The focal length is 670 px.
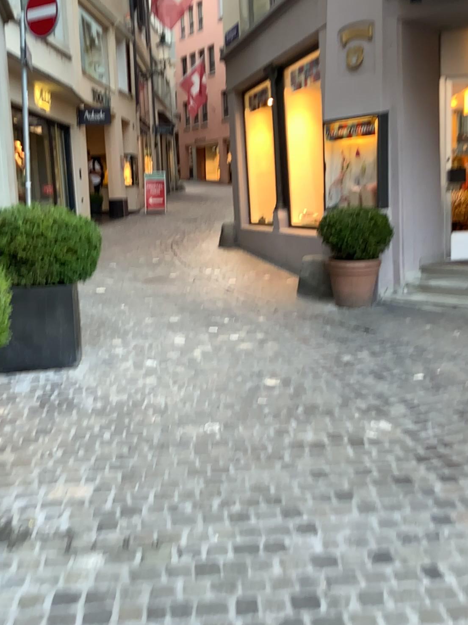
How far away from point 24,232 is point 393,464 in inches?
114

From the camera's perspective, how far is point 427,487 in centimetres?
286

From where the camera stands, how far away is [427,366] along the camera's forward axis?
4.55m

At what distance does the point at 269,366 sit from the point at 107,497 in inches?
79.8

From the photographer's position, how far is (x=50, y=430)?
3517 millimetres

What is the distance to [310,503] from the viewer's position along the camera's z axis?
273 cm

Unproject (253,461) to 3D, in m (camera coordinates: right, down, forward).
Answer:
(0.09, 0.68, 3.11)

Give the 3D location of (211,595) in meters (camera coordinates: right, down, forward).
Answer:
(-0.07, 0.88, 2.13)

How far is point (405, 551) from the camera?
7.82 feet

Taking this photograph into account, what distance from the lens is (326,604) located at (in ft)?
6.84

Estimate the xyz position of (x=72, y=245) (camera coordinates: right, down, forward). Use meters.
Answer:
(-1.13, -0.47, 4.66)

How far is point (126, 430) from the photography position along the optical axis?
3514 millimetres

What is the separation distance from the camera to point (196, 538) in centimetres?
246

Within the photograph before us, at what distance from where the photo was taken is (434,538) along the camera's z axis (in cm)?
247

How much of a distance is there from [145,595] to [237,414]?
65.1 inches
